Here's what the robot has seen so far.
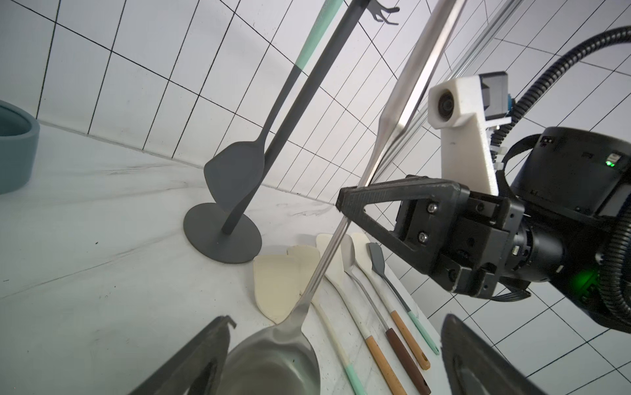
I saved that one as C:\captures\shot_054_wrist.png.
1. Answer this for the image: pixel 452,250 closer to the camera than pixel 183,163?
Yes
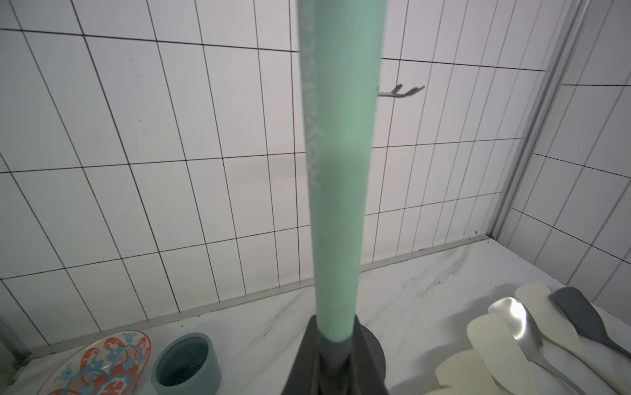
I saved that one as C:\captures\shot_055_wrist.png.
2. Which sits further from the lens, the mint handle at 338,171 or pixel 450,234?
Pixel 450,234
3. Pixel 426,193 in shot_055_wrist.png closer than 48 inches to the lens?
Yes
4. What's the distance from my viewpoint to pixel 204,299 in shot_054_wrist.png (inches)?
11.6 inches
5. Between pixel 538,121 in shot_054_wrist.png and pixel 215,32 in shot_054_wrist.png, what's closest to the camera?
Pixel 215,32 in shot_054_wrist.png
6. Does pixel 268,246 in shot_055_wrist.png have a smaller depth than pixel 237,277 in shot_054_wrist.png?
No
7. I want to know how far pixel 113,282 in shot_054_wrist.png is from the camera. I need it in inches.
9.6 inches
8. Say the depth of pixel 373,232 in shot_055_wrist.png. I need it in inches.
22.9 inches
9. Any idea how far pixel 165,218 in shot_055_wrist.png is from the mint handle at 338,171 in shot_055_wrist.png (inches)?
17.9 inches
